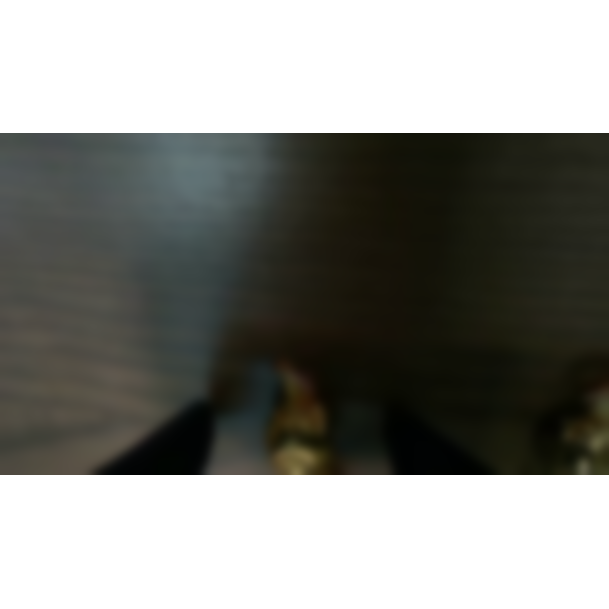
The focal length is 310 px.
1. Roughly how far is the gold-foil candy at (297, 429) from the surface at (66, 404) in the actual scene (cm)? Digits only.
8.0
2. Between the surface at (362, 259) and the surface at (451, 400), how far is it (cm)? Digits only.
5.1
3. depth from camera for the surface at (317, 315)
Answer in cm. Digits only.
8.6
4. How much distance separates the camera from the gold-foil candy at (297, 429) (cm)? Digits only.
8.5
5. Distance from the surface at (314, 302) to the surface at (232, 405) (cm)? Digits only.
4.3
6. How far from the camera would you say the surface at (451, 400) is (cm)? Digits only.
9.2
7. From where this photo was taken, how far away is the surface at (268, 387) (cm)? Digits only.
9.5
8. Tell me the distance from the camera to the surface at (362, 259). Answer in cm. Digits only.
8.0
